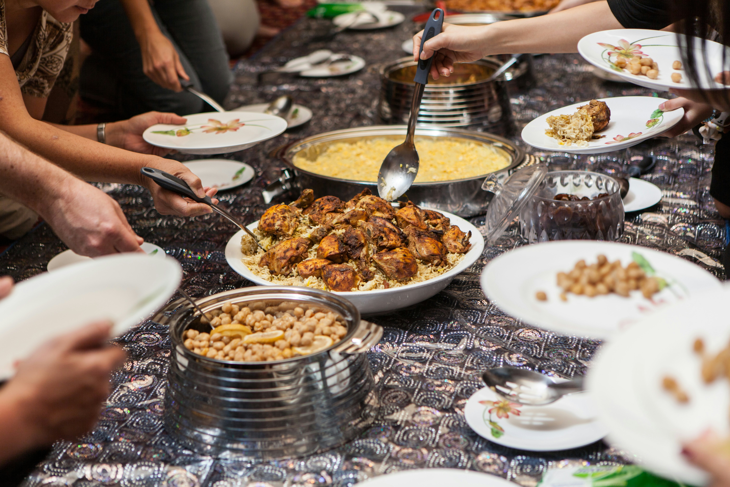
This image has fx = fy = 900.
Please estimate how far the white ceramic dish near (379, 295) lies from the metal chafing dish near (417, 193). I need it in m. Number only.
0.35

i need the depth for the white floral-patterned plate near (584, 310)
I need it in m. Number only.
0.97

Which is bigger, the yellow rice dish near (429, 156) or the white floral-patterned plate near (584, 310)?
yellow rice dish

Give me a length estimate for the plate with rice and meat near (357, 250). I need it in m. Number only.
0.38

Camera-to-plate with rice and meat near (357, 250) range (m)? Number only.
1.35

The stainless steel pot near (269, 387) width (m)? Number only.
0.25

